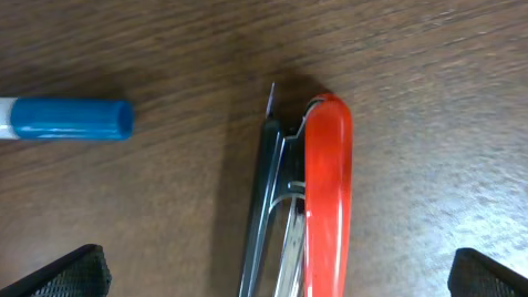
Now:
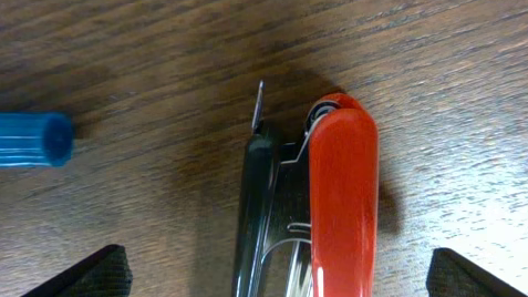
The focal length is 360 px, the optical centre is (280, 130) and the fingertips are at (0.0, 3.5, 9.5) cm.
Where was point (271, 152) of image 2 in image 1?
[279, 130]
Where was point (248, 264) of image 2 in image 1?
[257, 219]
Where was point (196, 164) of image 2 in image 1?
[221, 144]
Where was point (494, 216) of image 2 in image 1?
[443, 191]
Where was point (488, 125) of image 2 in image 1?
[436, 121]
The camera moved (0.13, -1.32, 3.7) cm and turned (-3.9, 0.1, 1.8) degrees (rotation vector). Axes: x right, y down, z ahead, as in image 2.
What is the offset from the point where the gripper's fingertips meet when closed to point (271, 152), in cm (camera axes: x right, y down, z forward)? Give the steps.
Match in image 1: (279, 130)
Lens distortion: small
With the camera's turn undone = (279, 130) rotated by (3.9, -0.1, -1.8) degrees = (278, 106)
Shift in y = 106 − 152 = -46 px
Pixels from centre = 106 − 130 = -24 px
Depth = (focal length × move down − pixels from centre × move ahead) ÷ shift = (360 × (-1.32) − (-24) × 3.7) ÷ (-46) = (-475.2 − (-88.8)) ÷ (-46) = -386.4 ÷ (-46) = 8.4 cm
Right of the camera = (x − centre x) × depth ÷ focal length = (271 − 280) × 8.4 ÷ 360 = -0.2 cm
Down from the camera = (y − centre y) × depth ÷ focal length = (152 − 130) × 8.4 ÷ 360 = 0.5 cm
From the fingertips = (right, down, depth) − fingertips = (-0.2, 0.5, 8.4) − (0.0, 3.5, 9.5) = (-0.2, -3.0, -1.1) cm
If I closed now, would that point be between the fingertips? no
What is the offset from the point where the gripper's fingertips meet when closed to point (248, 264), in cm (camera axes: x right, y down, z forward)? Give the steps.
Match in image 1: (257, 219)
Lens distortion: small
With the camera's turn undone = (257, 219) rotated by (3.9, -0.1, -1.8) degrees = (259, 194)
Shift in y = 194 − 264 = -70 px
Pixels from centre = 194 − 130 = 64 px
Depth = (focal length × move down − pixels from centre × move ahead) ÷ shift = (360 × (-1.32) − 64 × 3.7) ÷ (-70) = (-475.2 − 236.8) ÷ (-70) = -712 ÷ (-70) = 10.2 cm
Right of the camera = (x − centre x) × depth ÷ focal length = (248 − 280) × 10.2 ÷ 360 = -0.9 cm
Down from the camera = (y − centre y) × depth ÷ focal length = (264 − 130) × 10.2 ÷ 360 = 3.8 cm
From the fingertips = (right, down, depth) − fingertips = (-0.9, 3.8, 10.2) − (0.0, 3.5, 9.5) = (-0.9, 0.3, 0.7) cm
If I closed now, would that point be between the fingertips? maybe
